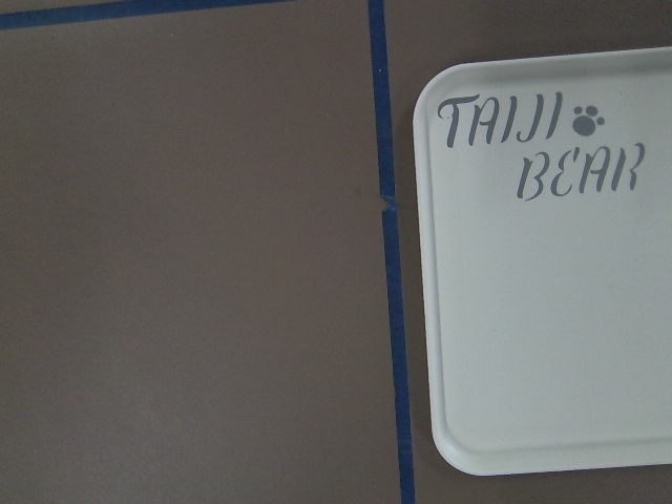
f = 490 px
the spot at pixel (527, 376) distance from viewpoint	12.8 inches.
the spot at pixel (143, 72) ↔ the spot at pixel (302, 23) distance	4.2 inches.
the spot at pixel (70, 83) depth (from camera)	12.4 inches.
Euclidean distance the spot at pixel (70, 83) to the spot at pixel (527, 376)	14.0 inches.
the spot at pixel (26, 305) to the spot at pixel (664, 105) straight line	17.2 inches.
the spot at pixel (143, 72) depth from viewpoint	12.3 inches.
